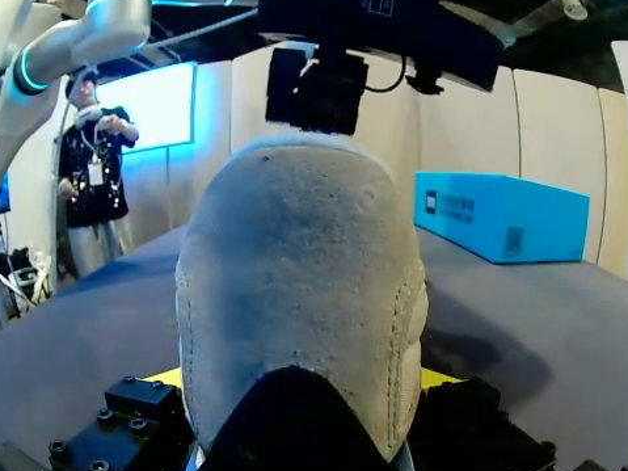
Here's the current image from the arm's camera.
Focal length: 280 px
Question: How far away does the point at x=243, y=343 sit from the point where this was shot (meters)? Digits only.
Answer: 0.057

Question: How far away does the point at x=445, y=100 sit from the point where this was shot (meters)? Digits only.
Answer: 1.703

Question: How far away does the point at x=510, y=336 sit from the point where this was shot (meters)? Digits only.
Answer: 0.179

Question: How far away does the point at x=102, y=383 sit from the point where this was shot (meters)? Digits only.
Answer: 0.122

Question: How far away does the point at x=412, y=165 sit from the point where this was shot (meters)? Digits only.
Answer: 1.843

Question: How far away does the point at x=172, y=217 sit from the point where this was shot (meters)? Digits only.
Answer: 1.870

